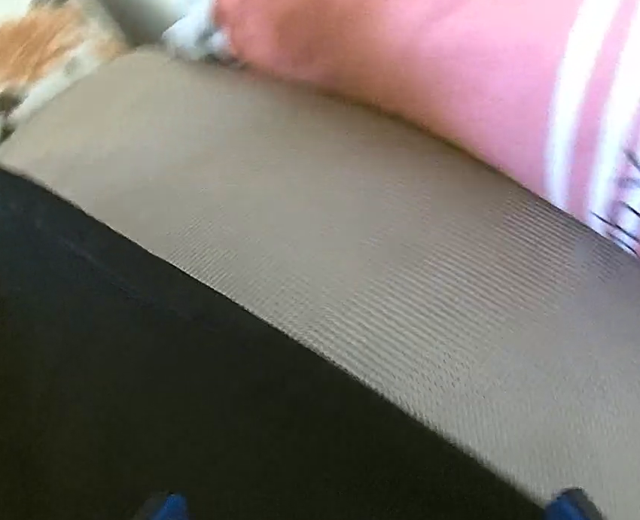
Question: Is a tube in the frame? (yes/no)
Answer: No

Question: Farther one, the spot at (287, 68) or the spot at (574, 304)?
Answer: spot at (287, 68)

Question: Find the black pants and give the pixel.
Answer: (160, 378)

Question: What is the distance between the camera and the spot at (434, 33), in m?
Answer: 0.191

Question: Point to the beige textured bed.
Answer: (370, 243)

